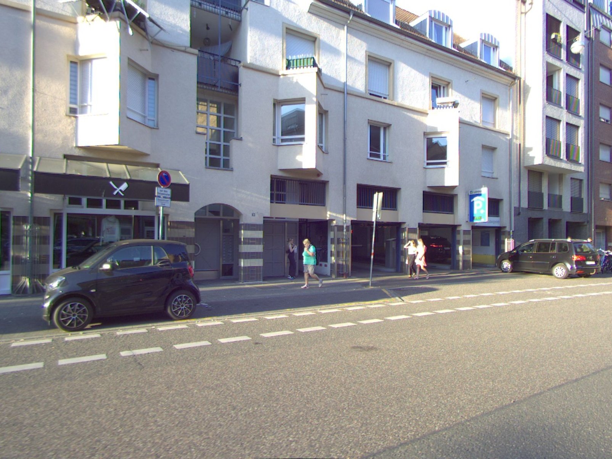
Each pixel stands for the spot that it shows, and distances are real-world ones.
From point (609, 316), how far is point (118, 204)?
12.5m

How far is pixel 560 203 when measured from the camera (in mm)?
25069

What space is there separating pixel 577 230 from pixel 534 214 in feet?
18.4

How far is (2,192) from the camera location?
975 centimetres

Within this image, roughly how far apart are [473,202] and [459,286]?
810 cm

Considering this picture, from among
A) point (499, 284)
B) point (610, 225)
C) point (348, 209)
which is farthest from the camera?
point (610, 225)

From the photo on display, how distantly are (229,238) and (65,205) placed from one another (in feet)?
18.3

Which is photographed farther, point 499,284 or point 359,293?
point 499,284

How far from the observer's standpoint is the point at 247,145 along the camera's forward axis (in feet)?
44.0

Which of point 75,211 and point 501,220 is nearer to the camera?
point 75,211

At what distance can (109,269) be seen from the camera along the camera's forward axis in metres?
6.84

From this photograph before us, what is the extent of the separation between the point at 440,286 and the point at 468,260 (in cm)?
830

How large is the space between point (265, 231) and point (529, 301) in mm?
9473

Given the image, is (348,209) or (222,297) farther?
(348,209)

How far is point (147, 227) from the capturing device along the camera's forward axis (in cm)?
1562

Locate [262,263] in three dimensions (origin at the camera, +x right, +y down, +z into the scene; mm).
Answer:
(-1790, 1334, 15264)

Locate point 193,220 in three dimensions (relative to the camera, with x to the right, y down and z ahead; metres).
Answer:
(-4.16, -0.31, 13.85)

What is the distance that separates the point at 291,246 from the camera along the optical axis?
14.7m

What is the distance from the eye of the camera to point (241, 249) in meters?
13.2

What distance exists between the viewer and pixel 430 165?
18.1 meters

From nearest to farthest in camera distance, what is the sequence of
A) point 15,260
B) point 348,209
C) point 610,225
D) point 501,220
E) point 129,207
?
1. point 15,260
2. point 129,207
3. point 348,209
4. point 501,220
5. point 610,225

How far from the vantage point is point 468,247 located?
23.8 metres

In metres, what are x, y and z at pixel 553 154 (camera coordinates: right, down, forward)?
(14.96, -4.34, 23.02)
